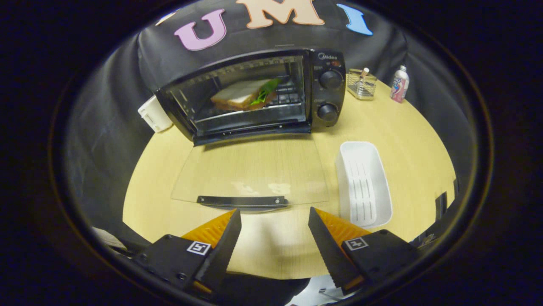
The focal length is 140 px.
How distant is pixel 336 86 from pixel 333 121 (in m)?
0.095

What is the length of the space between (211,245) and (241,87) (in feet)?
1.024

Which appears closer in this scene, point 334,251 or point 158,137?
point 334,251

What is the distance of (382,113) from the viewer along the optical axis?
32.7 cm

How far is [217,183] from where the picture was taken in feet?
0.815

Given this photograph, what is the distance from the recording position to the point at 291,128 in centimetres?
27.8

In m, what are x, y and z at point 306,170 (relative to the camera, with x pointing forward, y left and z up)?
(0.246, -0.057, -0.024)

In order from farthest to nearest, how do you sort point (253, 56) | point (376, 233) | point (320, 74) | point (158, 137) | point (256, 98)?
point (158, 137) → point (256, 98) → point (320, 74) → point (253, 56) → point (376, 233)

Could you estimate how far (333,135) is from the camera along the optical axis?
29.0 centimetres

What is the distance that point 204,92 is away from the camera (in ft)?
0.962

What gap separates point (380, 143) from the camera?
26.1cm

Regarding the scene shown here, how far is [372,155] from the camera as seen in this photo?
0.204m

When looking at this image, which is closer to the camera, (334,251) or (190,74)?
(334,251)

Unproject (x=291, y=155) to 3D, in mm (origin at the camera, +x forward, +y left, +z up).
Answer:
(270, -33, 7)

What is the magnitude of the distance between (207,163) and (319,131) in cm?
26.7

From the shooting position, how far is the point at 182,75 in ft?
0.493

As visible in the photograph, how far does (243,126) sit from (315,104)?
0.515 feet
